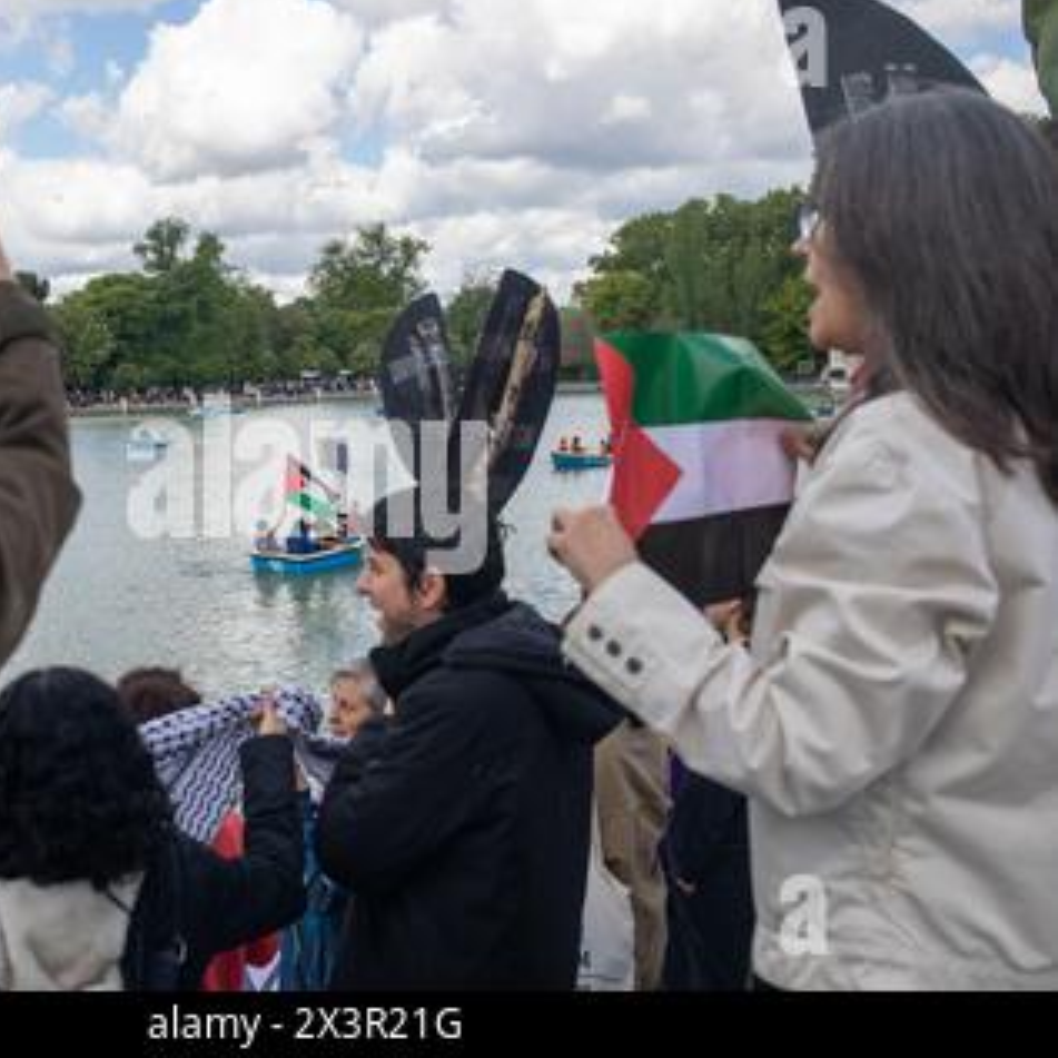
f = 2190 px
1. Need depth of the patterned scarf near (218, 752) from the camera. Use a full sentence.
The distance from the camera to the patterned scarf near (218, 752) is 3.46 meters.
